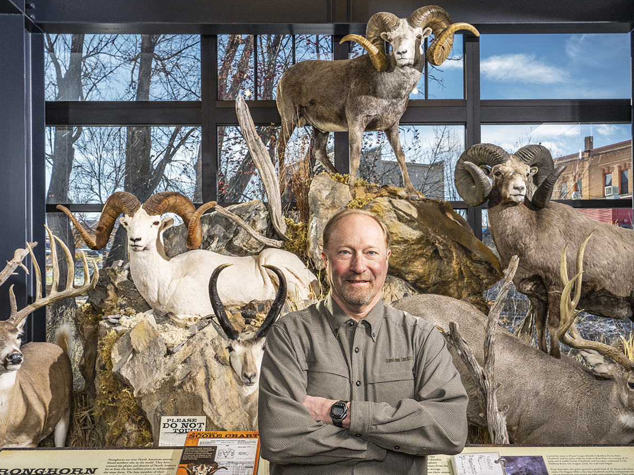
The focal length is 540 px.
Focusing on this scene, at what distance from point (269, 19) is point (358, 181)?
1.79 m

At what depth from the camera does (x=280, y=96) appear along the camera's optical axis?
5044 mm

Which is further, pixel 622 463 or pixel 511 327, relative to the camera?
pixel 511 327

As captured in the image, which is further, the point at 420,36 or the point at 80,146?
the point at 80,146

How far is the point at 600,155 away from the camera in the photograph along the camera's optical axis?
209 inches

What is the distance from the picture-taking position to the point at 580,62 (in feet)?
17.9

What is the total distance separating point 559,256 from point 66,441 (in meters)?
4.15

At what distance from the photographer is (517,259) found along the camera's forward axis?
3.60 metres

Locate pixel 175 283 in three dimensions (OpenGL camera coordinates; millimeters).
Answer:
(-1069, -349, -4147)

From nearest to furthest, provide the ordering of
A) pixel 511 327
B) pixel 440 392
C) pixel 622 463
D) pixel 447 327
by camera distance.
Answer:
1. pixel 440 392
2. pixel 622 463
3. pixel 447 327
4. pixel 511 327

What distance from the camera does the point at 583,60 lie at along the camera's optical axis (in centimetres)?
545

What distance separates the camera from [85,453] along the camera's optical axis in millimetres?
3013

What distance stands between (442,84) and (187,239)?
305cm

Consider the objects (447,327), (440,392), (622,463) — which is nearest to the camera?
(440,392)

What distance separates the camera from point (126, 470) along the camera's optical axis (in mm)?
2908

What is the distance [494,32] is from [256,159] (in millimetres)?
2733

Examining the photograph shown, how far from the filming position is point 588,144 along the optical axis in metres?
5.34

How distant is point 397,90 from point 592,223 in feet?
6.34

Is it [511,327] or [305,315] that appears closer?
[305,315]

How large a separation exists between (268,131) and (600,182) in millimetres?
3421

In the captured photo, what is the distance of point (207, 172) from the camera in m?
5.47

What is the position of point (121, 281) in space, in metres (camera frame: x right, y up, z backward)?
(-1.72, -0.39, -4.85)

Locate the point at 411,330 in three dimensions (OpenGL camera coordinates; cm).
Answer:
(35, -34, -195)
